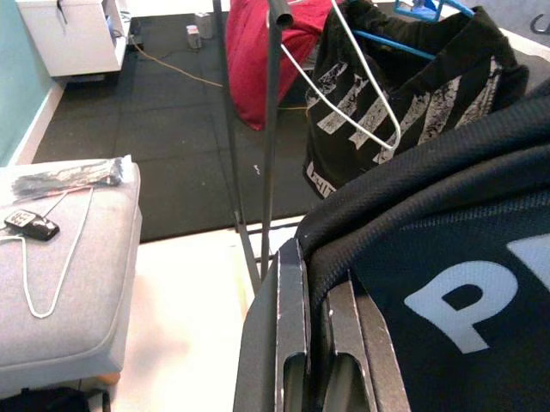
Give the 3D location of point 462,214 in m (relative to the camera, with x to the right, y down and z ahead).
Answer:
(0.047, 0.002, 0.087)

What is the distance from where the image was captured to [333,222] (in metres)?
0.09

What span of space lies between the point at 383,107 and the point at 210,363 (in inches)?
28.75

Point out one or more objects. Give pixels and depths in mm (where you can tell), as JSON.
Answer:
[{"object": "white wire hanger", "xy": [384, 104]}, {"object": "black printed shirt", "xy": [412, 94], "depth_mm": 510}]

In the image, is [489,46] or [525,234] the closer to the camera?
[525,234]

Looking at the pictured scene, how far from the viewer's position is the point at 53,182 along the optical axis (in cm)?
83.0

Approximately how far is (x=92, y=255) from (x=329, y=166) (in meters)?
0.50

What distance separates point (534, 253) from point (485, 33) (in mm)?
448

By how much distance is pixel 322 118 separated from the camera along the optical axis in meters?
0.66

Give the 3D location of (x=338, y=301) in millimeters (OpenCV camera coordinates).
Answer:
(13, 20, 73)

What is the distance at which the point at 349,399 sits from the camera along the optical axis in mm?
65

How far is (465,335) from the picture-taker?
0.376 feet

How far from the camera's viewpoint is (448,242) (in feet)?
0.30

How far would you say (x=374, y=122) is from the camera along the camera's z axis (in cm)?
56.0

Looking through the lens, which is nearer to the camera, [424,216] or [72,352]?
[424,216]

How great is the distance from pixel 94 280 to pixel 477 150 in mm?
678

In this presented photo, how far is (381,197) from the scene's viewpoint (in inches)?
3.23

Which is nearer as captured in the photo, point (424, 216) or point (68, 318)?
point (424, 216)
